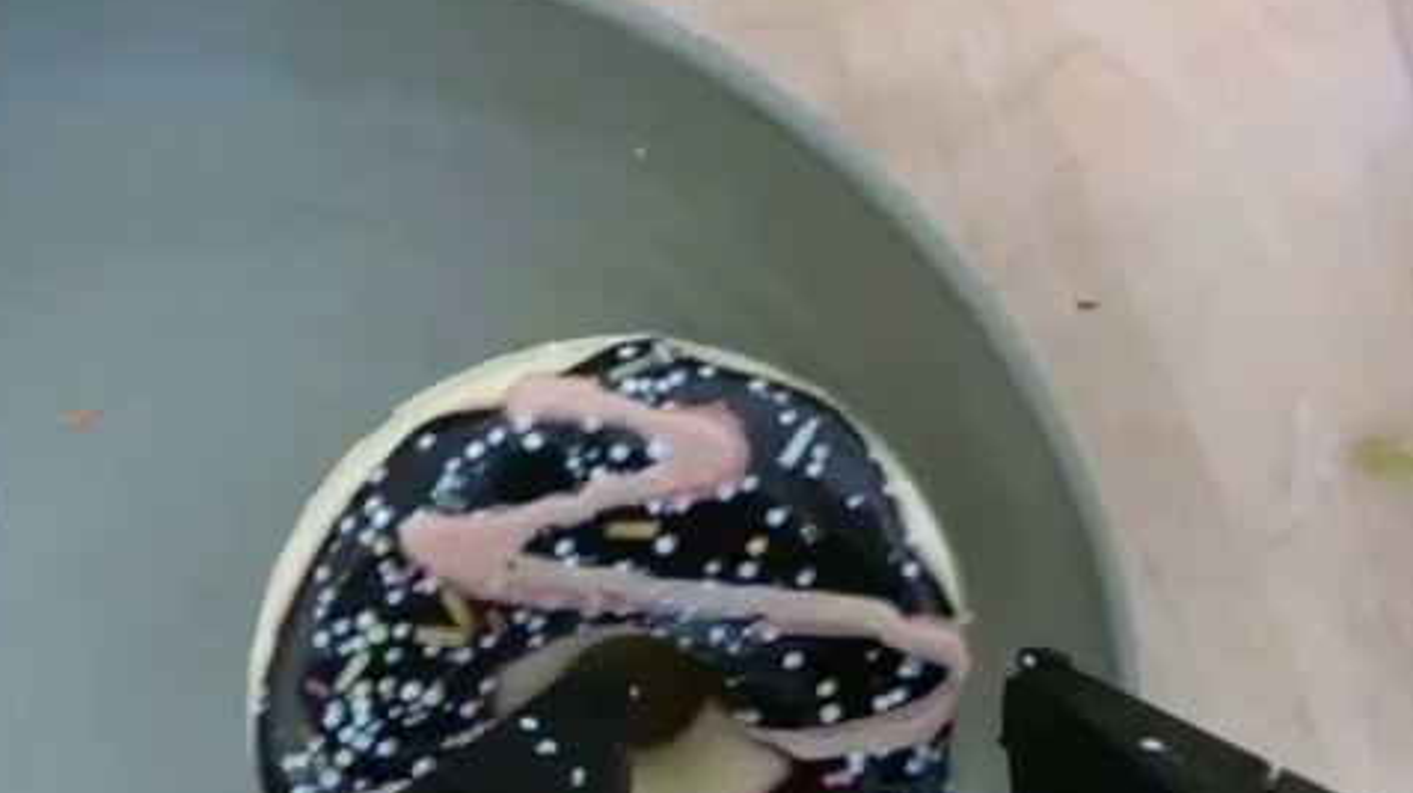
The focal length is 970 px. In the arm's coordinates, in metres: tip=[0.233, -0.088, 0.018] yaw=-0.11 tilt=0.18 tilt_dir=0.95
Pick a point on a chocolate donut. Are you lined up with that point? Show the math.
Chocolate donut: pixel (633, 681)
Where the gripper would land: (817, 685)
Gap right in the picture ≈ -0.021 m
Gap up in the picture ≈ 0.003 m
Picture right, in the arm's axes = (cos(yaw), sin(yaw)) = (cos(-0.11), sin(-0.11)) = (0.994, -0.110)
Picture up, in the arm's axes = (-sin(yaw), cos(yaw)) = (0.110, 0.994)
Move = gap right · picture right + gap up · picture up = -0.021 · (0.994, -0.110) + 0.003 · (0.110, 0.994) = (-0.021, 0.005) m
Goal = tip + move = (0.233, -0.088) + (-0.021, 0.005) = (0.212, -0.083) m
Distance to move = √((-0.021)² + 0.005²) = 0.022 m
Lined up (within 0.02 m)? 0.022 ≥ 0.02, so no
